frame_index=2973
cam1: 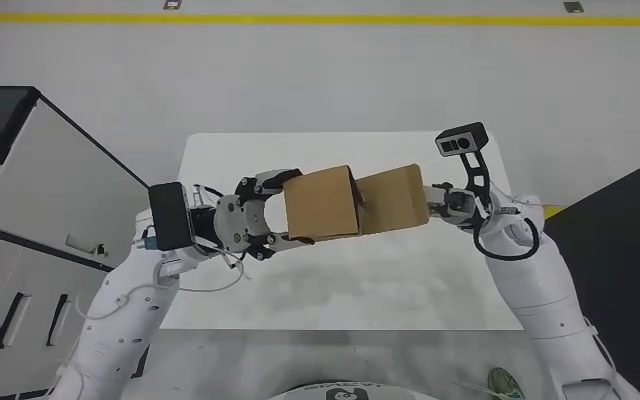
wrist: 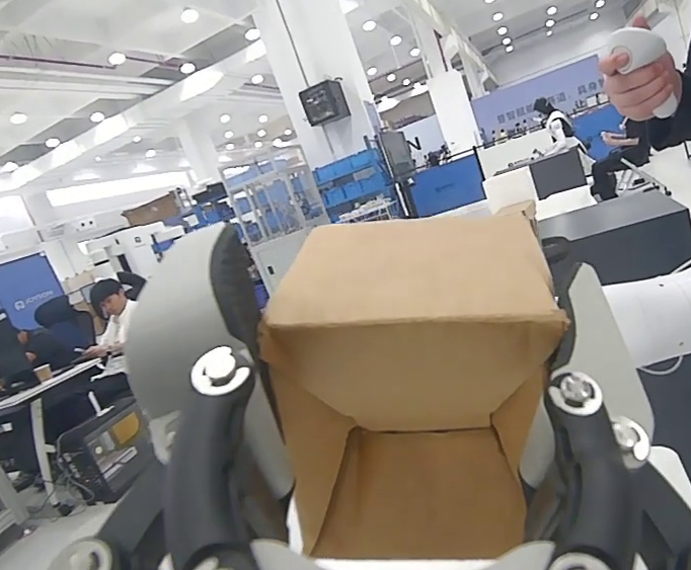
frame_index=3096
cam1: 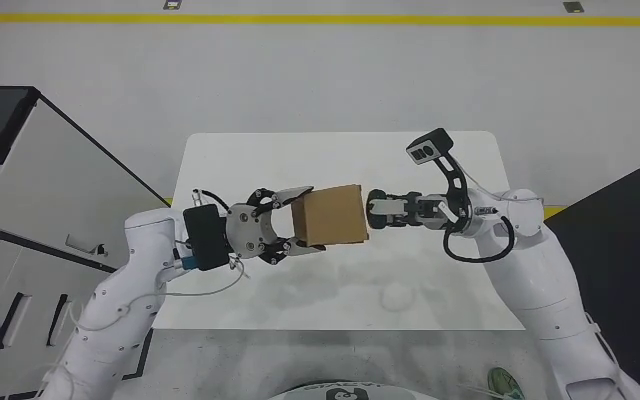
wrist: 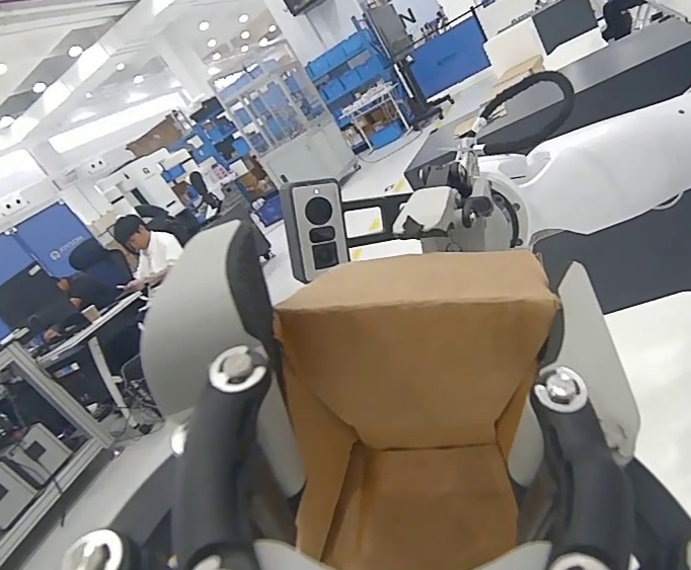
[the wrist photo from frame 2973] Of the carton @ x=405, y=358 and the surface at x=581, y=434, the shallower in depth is the surface at x=581, y=434.
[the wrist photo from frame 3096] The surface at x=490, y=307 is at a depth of 0.3ft.
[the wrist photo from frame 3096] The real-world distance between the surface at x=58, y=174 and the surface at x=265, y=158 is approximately 9.7ft.
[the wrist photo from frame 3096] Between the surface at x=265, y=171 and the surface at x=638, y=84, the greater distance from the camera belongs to the surface at x=265, y=171.
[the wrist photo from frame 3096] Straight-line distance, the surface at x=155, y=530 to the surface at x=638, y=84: 3.8ft.
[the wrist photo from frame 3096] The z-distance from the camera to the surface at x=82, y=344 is 10.0ft.
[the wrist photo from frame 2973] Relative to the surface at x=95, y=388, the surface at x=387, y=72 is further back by 13.1ft.
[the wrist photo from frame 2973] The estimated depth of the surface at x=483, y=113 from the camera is 22.2ft.
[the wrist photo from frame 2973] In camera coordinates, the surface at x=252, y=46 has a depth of 22.0ft.
